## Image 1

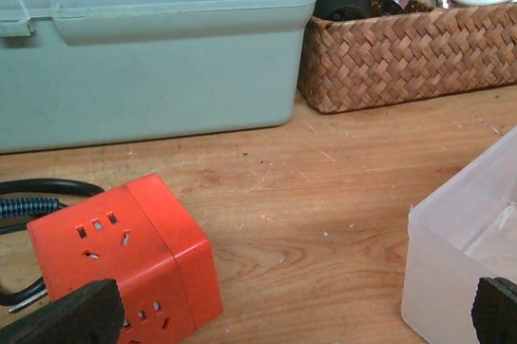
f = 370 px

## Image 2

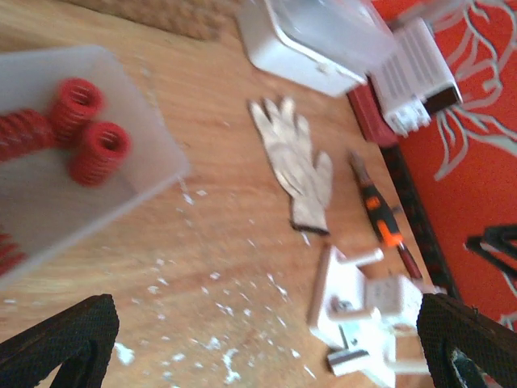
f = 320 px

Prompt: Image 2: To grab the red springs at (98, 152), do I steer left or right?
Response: left

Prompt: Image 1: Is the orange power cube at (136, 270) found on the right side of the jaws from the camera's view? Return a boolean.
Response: false

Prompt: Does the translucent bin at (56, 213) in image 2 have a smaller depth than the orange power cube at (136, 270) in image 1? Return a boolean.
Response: false

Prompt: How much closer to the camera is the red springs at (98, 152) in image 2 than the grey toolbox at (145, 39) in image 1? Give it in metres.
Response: 0.035

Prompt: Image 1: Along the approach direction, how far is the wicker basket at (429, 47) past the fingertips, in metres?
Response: 0.269

